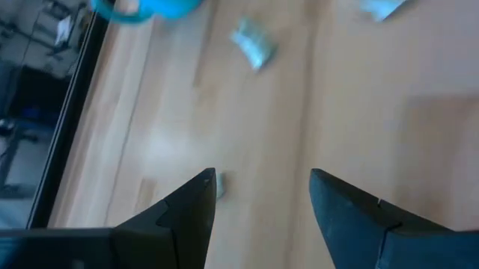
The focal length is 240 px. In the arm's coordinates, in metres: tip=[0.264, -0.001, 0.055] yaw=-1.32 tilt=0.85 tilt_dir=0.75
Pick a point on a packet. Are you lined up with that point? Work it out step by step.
Packet: pixel (254, 45)
Spot straight below the gripper: (301, 194)
Error right in the image: about -0.025 m
Error up in the image: about 0.122 m
Image right, in the arm's axes = (cos(yaw), sin(yaw)) = (cos(-1.32), sin(-1.32)) = (0.248, -0.969)
Image up, in the arm's axes = (-sin(yaw), cos(yaw)) = (0.969, 0.248)
Move = error right * image right + error up * image up = -0.025 * (0.248, -0.969) + 0.122 * (0.969, 0.248) = (0.112, 0.054) m
Target = tip + move = (0.264, -0.001) + (0.112, 0.054) = (0.376, 0.053) m
Length of the move = sqrt(0.112^2 + 0.054^2) = 0.124 m
Lined up (within 0.02 m)? 0.124 >= 0.02, so no
